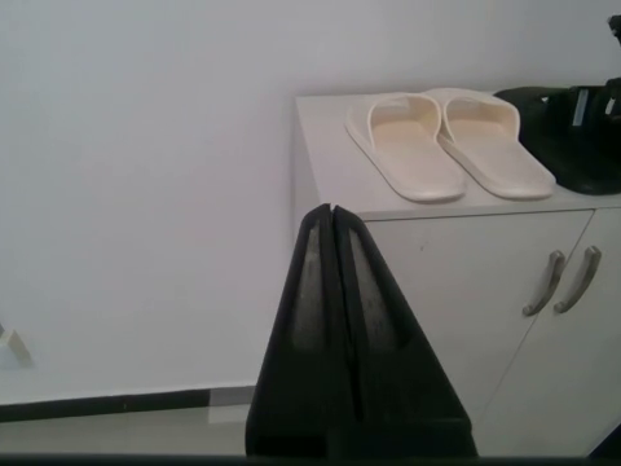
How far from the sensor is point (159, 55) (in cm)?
45.1

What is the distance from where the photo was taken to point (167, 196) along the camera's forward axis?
55.1cm

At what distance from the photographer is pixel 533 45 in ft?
1.691

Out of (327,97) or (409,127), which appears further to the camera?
(327,97)

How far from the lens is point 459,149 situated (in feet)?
1.181

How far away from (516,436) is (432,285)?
37.7cm

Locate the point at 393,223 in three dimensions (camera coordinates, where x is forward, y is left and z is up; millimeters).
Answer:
(311, -61, 7)

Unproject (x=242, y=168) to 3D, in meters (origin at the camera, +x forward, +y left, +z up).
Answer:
(0.546, 0.088, 0.083)

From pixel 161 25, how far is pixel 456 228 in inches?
14.13

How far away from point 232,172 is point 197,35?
0.166 metres

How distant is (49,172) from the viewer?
50.6cm

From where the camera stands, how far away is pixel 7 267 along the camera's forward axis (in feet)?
1.896

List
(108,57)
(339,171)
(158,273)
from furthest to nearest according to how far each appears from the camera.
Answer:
1. (158,273)
2. (108,57)
3. (339,171)

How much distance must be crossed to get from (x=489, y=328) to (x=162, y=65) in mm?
439

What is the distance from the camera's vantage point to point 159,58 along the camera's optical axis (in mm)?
454

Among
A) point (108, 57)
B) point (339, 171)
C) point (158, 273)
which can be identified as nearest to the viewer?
point (339, 171)

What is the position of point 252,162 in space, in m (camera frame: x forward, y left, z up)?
(0.543, 0.074, 0.091)

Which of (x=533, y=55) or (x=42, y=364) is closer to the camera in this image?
(x=533, y=55)

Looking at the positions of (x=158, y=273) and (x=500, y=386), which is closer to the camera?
(x=500, y=386)

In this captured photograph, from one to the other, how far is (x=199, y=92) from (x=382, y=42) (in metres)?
0.216

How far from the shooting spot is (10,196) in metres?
0.516

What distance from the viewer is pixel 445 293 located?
0.371 meters

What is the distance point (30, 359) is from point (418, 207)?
71.7 cm
